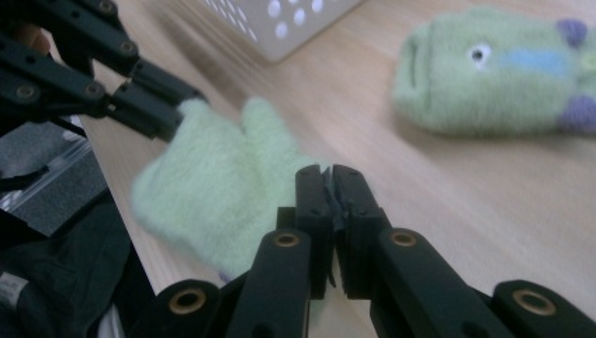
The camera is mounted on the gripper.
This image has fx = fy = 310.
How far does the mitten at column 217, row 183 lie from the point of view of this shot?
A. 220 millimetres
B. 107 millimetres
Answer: B. 107 millimetres
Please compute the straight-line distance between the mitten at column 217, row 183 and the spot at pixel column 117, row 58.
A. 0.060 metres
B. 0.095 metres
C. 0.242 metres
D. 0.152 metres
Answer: B. 0.095 metres
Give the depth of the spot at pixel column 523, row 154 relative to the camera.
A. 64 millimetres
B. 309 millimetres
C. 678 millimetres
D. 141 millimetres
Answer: D. 141 millimetres
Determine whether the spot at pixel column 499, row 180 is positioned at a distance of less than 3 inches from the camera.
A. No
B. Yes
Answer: A. No
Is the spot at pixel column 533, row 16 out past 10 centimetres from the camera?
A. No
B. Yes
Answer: B. Yes
